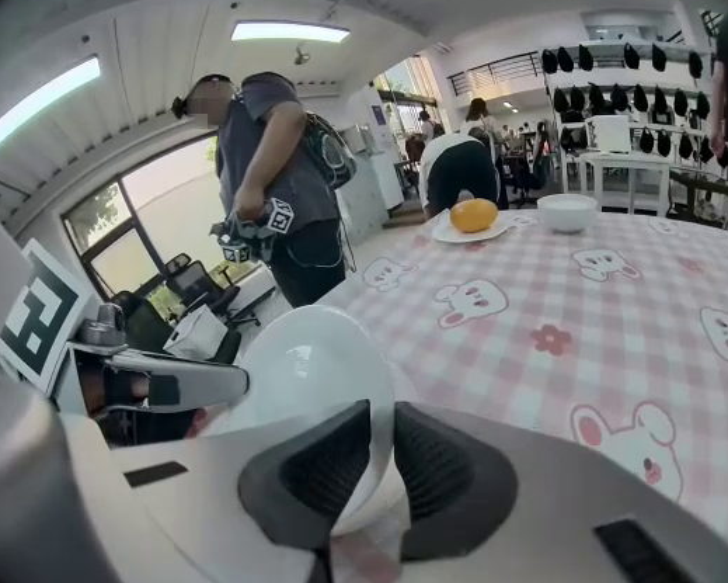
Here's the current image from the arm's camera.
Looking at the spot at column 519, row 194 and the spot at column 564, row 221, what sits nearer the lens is the spot at column 564, row 221.
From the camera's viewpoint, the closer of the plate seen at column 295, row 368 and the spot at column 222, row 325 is the plate seen at column 295, row 368.
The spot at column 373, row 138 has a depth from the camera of 337.1 centimetres.
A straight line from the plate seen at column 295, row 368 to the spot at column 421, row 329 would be 13.7 centimetres long.
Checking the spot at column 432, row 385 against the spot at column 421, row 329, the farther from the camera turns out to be the spot at column 421, row 329.
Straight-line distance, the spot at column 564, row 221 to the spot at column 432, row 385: 32.6 centimetres.
